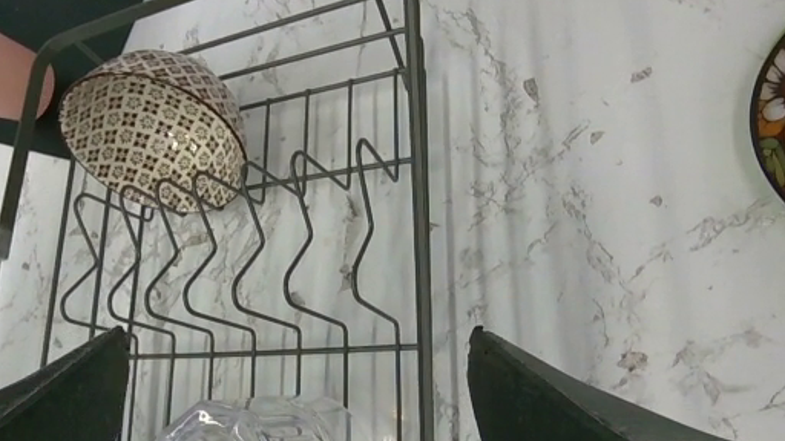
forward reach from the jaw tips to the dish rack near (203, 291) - 18 centimeters.
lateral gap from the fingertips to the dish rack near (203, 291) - Left: 7 centimeters.
